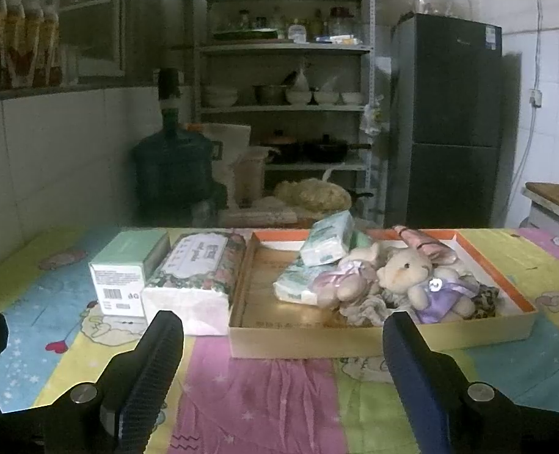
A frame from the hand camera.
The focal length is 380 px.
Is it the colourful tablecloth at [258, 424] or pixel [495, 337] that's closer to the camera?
The colourful tablecloth at [258, 424].
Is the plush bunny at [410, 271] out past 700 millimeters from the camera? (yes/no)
No.
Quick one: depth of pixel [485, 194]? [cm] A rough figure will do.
~208 centimeters.
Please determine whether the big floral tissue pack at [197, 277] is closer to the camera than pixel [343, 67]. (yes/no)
Yes.
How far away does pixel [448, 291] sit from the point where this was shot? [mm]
~328 millimeters.
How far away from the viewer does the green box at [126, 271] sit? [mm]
~360 millimeters.
